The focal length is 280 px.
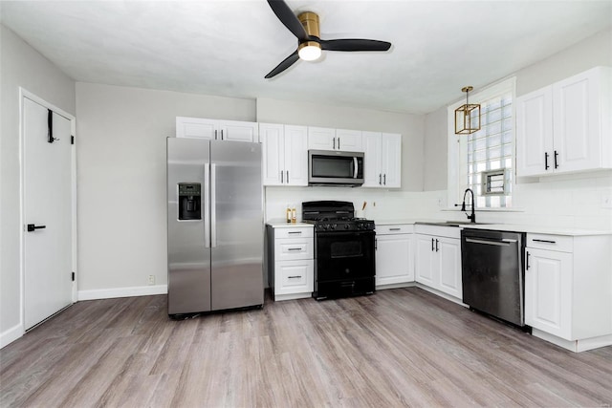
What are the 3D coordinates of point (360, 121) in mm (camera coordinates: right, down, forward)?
(840, -1278, 4352)

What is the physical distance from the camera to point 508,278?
8.45 feet

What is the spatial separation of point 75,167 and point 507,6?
4591 millimetres

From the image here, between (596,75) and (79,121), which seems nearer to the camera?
(596,75)

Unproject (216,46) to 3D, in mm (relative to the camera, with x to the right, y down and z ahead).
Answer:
(-841, -1485, 2635)

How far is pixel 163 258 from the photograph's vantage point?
12.1 feet

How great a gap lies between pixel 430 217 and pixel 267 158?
8.93 feet

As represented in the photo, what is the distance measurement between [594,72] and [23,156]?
4.91m

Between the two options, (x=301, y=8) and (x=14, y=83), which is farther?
(x=14, y=83)

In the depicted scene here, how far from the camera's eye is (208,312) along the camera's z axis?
3035 millimetres

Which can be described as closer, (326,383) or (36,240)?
(326,383)

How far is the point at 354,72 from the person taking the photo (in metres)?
3.12

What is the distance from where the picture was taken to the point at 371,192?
4367 mm

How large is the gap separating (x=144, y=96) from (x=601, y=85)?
4.67 meters

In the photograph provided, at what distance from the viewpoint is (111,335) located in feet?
8.21

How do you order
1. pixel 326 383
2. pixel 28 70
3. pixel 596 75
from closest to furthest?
pixel 326 383
pixel 596 75
pixel 28 70

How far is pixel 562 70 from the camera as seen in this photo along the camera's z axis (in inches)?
107

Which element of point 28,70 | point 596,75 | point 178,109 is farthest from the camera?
point 178,109

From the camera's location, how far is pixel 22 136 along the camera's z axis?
2.54 m

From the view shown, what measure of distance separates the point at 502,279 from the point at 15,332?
436 centimetres

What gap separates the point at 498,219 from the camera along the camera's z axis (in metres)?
3.36

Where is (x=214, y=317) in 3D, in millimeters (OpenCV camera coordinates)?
(-958, 1194, 2938)

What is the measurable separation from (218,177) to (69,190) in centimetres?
187
